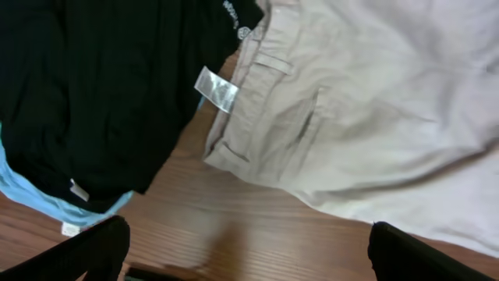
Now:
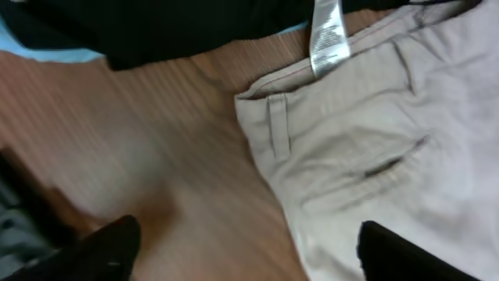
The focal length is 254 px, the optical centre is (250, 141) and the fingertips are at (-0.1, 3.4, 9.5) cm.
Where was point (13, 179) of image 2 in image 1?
[145, 274]
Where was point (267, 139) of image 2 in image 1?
[232, 165]
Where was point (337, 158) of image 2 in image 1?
[276, 142]
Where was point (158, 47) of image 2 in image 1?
[152, 167]
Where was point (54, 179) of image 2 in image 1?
[161, 260]
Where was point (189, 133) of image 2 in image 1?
[200, 189]
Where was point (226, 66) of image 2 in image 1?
[190, 144]
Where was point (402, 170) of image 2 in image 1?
[315, 119]
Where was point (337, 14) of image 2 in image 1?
[214, 76]
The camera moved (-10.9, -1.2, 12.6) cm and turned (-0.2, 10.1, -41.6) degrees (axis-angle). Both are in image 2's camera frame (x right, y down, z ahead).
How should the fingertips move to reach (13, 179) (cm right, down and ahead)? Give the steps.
Match in image 1: (145, 274)
Lens distortion: small
With the camera's turn undone = (145, 274) rotated by (0.2, -10.1, 41.6) degrees = (19, 157)
Parallax in y = 157 - 179 = -22 px
Pixels from centre = 157 - 141 = 16 px
Depth = (focal length * move down - pixels from centre * move ahead) / parallax = (254 * (-1.2) - 16 * 12.6) / (-22) = (-304.8 - 201.6) / (-22) = -506.4 / (-22) = 23.0 cm
Right of the camera ~ -21.7 cm
Down from the camera ~ 3.5 cm
Offset = (right, down, depth) - fingertips = (-21.7, 3.5, 23.0) - (-0.1, 3.4, 9.5) = (-21.6, 0.1, 13.5) cm
Is that point where the fingertips would close? no
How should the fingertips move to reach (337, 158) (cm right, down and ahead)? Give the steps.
Match in image 1: (276, 142)
Lens distortion: small
With the camera's turn undone = (276, 142) rotated by (0.2, -10.1, 41.6) degrees = (228, 143)
Parallax in x = 228 - 337 = -109 px
Pixels from centre = 228 - 250 = -22 px
Depth = (focal length * move right - pixels from centre * move ahead) / parallax = (254 * (-10.9) - (-22) * 12.6) / (-109) = (-2768.6 - (-277.2)) / (-109) = -2491.4 / (-109) = 22.9 cm
Right of the camera = (x - centre x) * depth / focal length = (337 - 250) * 22.9 / 254 = 7.8 cm
Down from the camera = (y - centre y) * depth / focal length = (158 - 141) * 22.9 / 254 = 1.5 cm
Offset = (right, down, depth) - fingertips = (7.8, 1.5, 22.9) - (-0.1, 3.4, 9.5) = (7.9, -1.9, 13.4) cm
Is that point where the fingertips would close? no
